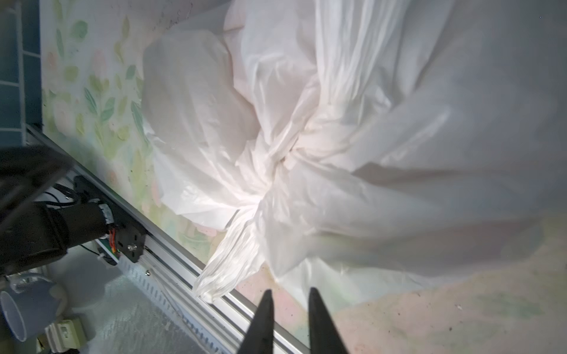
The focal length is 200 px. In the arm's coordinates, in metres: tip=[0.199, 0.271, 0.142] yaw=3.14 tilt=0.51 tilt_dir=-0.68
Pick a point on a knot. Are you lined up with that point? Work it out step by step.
Knot: pixel (285, 160)
Spot straight below the gripper: (335, 215)
Gap right in the picture ≈ -0.015 m
Gap up in the picture ≈ 0.059 m
Picture right, in the arm's axes = (cos(yaw), sin(yaw)) = (cos(3.14), sin(3.14)) = (-1.000, 0.002)
Picture up, in the arm's axes = (-sin(yaw), cos(yaw)) = (-0.002, -1.000)
Move = gap right × picture right + gap up × picture up = -0.015 × (-1.000, 0.002) + 0.059 × (-0.002, -1.000) = (0.015, -0.059) m
Goal = tip + move = (0.199, 0.271) + (0.015, -0.059) = (0.214, 0.212) m
Length of the move = √(0.015² + (-0.059)²) = 0.061 m
Lined up (within 0.02 m)? 0.061 ≥ 0.02, so no
